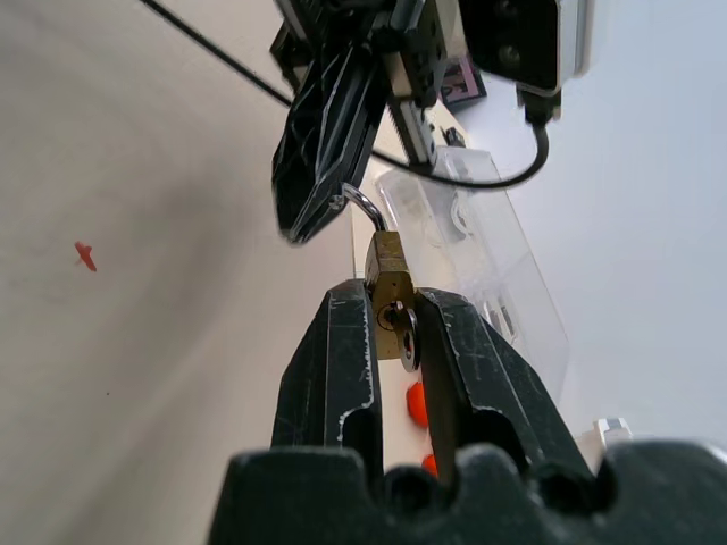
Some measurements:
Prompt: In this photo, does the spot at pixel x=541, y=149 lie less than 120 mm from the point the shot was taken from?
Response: no

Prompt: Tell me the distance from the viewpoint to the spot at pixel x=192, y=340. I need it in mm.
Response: 241 mm

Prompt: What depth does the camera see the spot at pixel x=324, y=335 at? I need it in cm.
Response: 7.3 cm

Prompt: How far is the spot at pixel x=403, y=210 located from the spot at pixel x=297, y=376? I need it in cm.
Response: 42.1 cm

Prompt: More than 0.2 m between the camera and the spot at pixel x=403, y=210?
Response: yes

